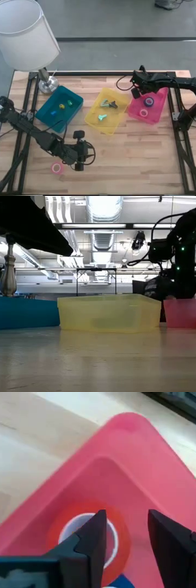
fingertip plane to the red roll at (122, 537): 0.014 m
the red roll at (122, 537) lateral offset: 0.005 m to the left
